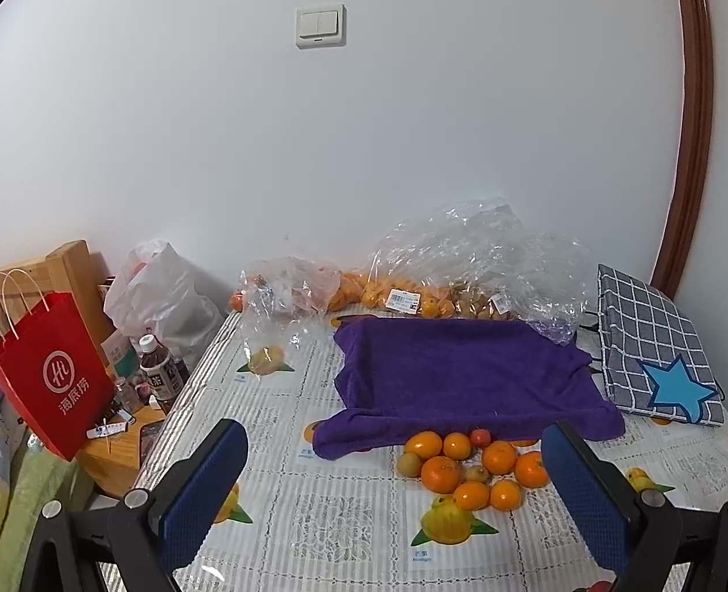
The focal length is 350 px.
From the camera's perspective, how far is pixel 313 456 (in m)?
0.367

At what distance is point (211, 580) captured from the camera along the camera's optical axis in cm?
22.9

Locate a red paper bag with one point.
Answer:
(51, 377)

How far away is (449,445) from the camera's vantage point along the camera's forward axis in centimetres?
35.5

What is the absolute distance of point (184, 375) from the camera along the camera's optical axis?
0.618 metres

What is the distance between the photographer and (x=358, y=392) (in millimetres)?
420

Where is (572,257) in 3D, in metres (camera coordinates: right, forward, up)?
(0.315, 0.470, 0.063)

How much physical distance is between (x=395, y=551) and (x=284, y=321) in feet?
1.250

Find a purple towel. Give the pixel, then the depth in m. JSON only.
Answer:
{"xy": [459, 377], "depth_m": 0.473}

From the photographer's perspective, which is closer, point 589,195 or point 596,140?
point 596,140

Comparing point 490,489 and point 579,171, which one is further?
point 579,171

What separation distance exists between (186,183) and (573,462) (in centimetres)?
78.8

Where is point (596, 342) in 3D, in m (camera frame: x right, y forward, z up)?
(0.417, 0.533, -0.079)

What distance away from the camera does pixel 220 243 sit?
0.725 metres

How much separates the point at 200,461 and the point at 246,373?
1.447 feet

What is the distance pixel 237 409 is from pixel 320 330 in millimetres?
206

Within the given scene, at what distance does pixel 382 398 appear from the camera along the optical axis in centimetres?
44.4

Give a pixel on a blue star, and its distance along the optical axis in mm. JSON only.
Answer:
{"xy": [680, 389], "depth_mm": 376}

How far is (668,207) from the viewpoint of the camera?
584mm

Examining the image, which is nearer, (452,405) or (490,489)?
(490,489)
